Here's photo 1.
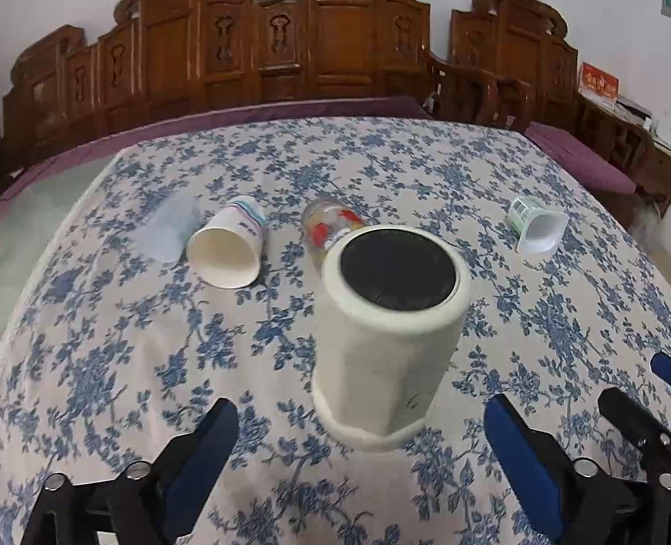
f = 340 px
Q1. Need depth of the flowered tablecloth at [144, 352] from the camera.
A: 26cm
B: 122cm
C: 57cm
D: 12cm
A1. A: 26cm

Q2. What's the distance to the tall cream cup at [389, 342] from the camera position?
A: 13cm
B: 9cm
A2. A: 13cm

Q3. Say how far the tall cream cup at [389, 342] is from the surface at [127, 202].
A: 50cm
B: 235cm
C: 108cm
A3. A: 50cm

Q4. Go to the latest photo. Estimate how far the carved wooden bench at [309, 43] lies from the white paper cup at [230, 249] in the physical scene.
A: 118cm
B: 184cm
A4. A: 118cm

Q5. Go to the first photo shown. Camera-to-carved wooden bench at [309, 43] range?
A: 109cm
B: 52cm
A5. A: 109cm

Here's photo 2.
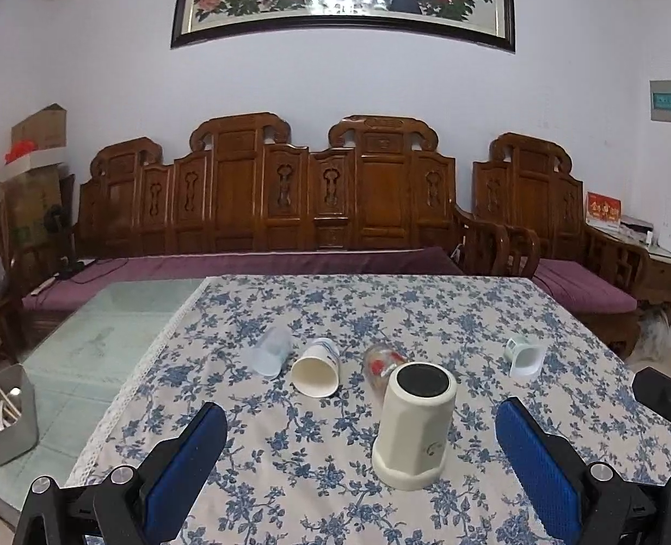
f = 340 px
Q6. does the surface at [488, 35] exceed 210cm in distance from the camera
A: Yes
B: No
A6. B: No

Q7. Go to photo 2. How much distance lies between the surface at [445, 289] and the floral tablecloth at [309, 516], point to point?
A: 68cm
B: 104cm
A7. A: 68cm

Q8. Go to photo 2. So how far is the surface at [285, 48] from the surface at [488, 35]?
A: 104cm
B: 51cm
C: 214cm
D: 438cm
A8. A: 104cm

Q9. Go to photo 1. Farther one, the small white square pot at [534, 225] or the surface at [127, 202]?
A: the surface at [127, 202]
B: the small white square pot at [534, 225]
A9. A: the surface at [127, 202]

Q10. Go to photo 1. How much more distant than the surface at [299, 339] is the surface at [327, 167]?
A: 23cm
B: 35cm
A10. A: 23cm

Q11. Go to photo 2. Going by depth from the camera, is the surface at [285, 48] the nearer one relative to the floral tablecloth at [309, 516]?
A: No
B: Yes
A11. A: No

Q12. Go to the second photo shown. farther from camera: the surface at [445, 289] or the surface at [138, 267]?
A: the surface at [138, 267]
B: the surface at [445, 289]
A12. A: the surface at [138, 267]

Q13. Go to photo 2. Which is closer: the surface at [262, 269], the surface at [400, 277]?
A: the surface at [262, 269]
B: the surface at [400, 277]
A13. B: the surface at [400, 277]

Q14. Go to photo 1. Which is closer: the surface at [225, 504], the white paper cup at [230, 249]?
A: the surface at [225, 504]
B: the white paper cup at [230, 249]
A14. A: the surface at [225, 504]

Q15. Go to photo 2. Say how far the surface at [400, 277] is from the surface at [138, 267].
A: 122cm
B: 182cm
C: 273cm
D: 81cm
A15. A: 122cm

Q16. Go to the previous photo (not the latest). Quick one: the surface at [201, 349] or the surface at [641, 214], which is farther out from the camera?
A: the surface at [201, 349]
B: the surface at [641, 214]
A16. B: the surface at [641, 214]

